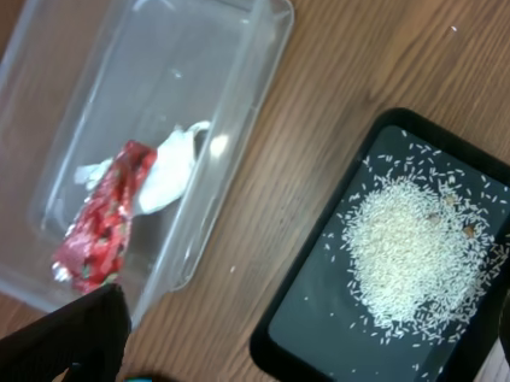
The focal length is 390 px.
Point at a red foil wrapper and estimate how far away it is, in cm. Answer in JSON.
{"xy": [92, 250], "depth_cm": 33.3}
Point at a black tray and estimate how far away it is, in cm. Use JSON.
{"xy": [309, 347], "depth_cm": 38.5}
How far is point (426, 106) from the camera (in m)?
0.389
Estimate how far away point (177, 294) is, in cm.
39.9
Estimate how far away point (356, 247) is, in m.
0.385
